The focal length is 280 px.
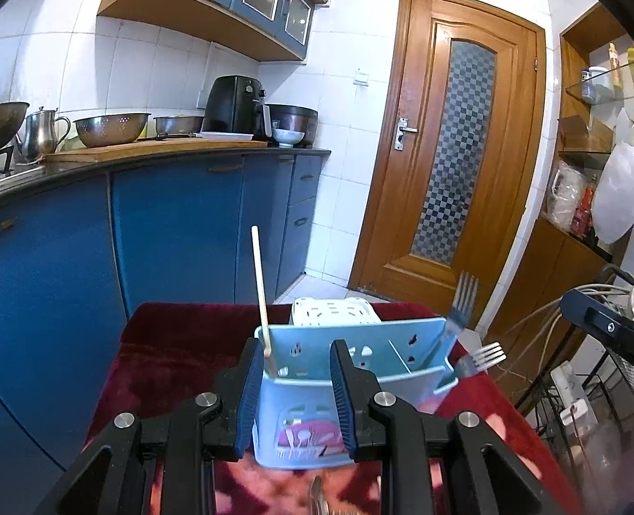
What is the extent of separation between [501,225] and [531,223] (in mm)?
185

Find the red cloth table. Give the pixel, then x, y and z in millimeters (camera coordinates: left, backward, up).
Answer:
(174, 350), at (197, -336, -128)

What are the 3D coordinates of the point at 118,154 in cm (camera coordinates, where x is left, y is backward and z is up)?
(36.0, -39.5, 19.8)

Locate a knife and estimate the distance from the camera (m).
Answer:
[319,509], 0.172 m

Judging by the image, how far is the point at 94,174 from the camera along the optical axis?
366 millimetres

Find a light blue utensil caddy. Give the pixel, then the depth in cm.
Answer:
[297,397], 17.0 cm

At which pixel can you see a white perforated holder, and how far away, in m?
(333, 312), 0.348 m

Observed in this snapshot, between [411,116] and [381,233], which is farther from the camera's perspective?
[381,233]

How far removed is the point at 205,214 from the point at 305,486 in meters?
0.70

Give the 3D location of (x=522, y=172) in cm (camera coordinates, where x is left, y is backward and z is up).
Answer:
(-111.5, -115.4, 47.9)

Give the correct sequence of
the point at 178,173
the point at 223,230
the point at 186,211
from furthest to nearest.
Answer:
the point at 223,230 → the point at 186,211 → the point at 178,173

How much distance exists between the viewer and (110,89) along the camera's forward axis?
66.4cm

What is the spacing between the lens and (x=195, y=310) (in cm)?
43.0

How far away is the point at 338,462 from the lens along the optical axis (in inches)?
8.86

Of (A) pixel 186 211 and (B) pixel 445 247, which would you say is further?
(B) pixel 445 247

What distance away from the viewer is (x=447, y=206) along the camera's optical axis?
1397mm

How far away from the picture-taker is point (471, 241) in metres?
1.39

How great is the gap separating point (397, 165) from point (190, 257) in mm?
1160

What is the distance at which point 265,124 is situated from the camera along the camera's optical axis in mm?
1043

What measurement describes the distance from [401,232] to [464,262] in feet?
1.34

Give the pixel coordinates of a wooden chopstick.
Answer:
(262,300)

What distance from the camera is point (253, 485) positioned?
19.1cm
